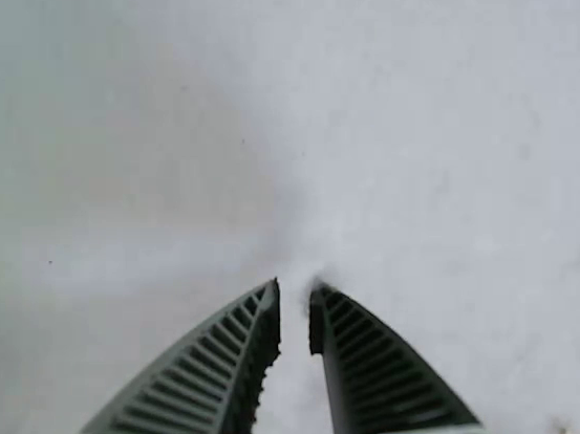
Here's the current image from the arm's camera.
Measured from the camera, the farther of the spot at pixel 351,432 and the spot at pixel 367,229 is the spot at pixel 367,229.
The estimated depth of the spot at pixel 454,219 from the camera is 14.9 cm.
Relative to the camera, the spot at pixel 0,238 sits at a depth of 14.7 cm.
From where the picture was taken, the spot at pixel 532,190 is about 14.8 cm away.
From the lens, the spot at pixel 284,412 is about 15.4 cm away.
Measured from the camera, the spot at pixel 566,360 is 15.4 cm away.
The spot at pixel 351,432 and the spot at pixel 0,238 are 12.1 cm apart.
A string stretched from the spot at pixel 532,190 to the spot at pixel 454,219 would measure 2.6 cm.
